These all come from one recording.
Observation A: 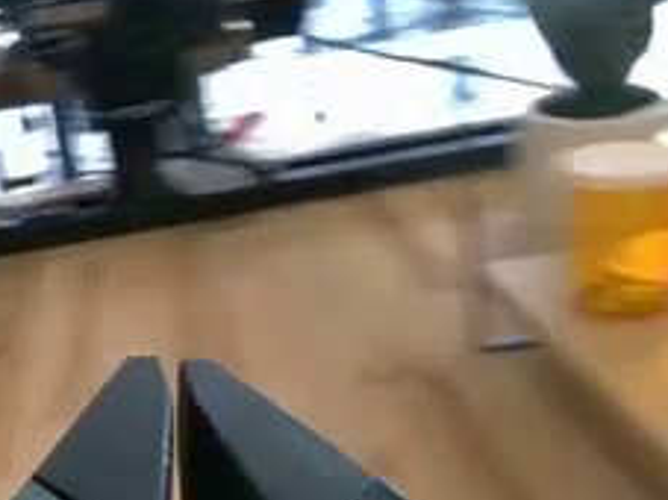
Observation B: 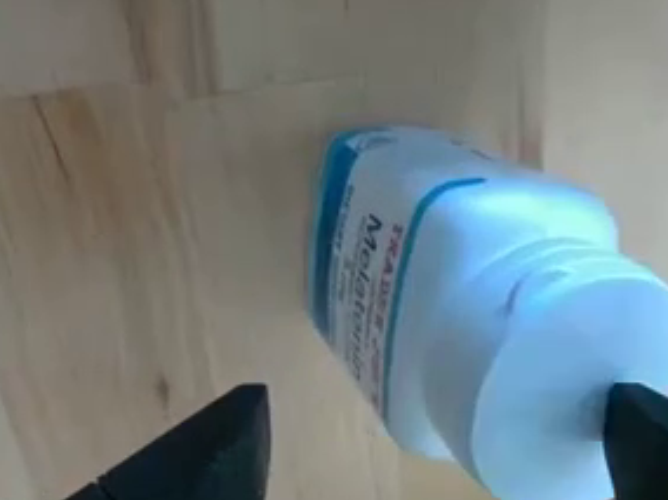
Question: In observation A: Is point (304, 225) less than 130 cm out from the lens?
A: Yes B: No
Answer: A

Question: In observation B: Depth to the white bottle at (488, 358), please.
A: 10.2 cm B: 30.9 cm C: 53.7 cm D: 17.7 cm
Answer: A

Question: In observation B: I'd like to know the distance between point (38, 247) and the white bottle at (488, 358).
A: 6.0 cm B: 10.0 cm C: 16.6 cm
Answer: B

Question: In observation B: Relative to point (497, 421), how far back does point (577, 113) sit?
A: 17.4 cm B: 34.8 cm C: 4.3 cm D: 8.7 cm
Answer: D

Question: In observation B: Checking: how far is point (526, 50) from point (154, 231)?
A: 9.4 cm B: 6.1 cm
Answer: A

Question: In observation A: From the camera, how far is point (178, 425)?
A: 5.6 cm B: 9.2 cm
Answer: B

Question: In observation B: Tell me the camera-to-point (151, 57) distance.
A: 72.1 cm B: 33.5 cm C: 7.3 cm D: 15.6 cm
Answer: D

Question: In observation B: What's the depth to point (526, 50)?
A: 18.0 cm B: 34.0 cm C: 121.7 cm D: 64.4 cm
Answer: A

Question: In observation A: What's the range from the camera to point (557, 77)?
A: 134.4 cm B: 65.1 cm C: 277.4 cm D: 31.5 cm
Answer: B

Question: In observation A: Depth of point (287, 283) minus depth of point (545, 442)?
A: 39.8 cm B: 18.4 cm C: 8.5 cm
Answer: B

